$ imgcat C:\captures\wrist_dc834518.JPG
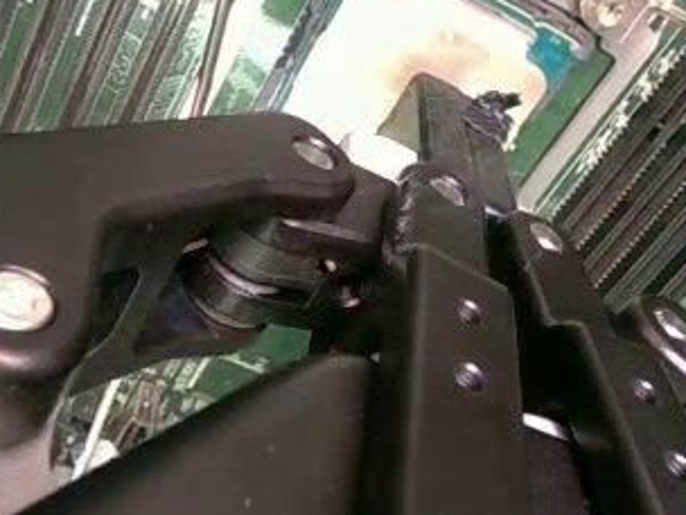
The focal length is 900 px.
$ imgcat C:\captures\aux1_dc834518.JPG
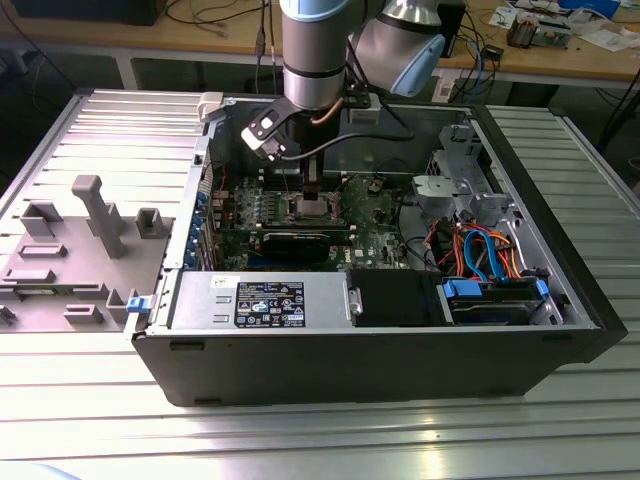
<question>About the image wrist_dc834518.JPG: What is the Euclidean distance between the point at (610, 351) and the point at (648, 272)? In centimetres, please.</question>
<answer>11.1</answer>
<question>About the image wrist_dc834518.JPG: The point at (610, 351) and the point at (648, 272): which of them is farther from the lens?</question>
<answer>point at (648, 272)</answer>
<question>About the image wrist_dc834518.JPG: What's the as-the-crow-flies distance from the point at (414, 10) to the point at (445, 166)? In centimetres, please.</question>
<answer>3.9</answer>
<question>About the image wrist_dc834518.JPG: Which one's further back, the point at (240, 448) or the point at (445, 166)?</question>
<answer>point at (445, 166)</answer>
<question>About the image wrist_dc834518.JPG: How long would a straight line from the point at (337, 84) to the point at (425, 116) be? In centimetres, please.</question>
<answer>2.7</answer>
